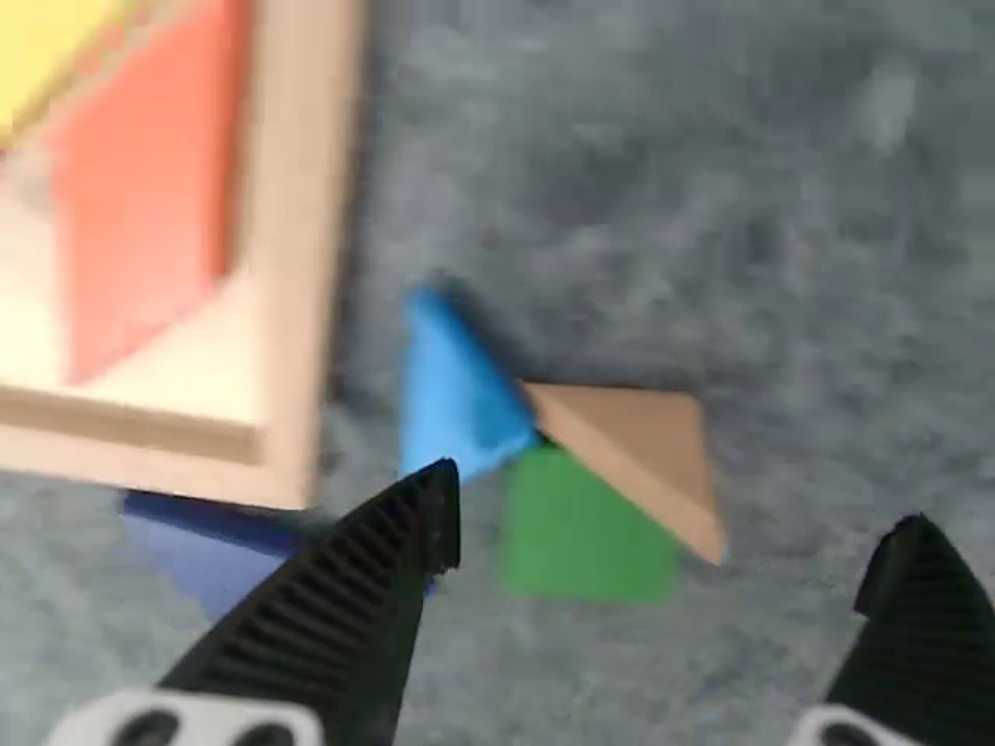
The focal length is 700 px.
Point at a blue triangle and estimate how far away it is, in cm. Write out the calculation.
Pixel: (451, 398)
Endpoints: (469, 322), (469, 479)
Apparent size = 479 − 322 = 157 px
True size ≈ 3.2 cm
Depth = focal length × true size ÷ apparent size = 700 × 3.2 ÷ 157 = 14.3 cm
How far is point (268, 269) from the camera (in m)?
0.132
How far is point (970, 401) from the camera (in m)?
0.142
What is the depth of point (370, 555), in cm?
10.2
